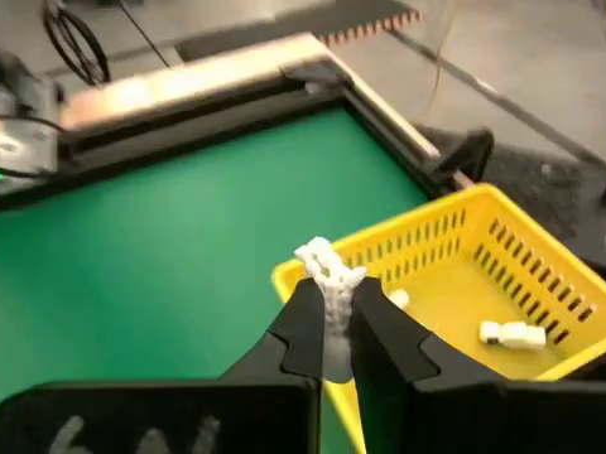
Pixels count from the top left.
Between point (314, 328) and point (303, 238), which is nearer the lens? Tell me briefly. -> Point (314, 328) is in front.
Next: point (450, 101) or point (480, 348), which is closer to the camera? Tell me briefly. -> Point (480, 348) is in front.
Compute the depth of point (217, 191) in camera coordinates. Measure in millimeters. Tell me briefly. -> About 353 mm from the camera.
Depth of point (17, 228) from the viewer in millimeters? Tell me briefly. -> The camera is 335 mm from point (17, 228).
